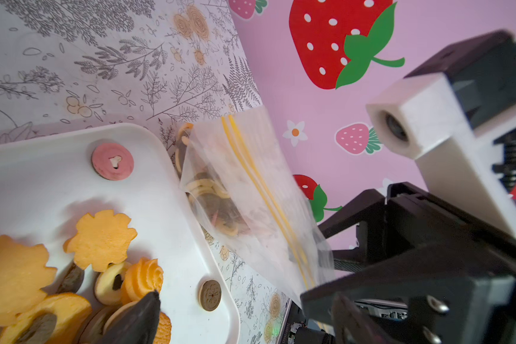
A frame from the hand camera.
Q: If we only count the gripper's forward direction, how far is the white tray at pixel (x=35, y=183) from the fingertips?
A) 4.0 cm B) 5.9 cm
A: B
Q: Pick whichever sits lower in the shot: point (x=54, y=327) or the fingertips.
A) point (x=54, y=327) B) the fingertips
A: A
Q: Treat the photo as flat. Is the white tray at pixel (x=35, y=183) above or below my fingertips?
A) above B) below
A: A
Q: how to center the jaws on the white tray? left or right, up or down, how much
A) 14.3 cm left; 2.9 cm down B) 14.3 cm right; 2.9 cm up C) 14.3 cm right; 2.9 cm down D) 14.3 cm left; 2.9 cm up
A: D
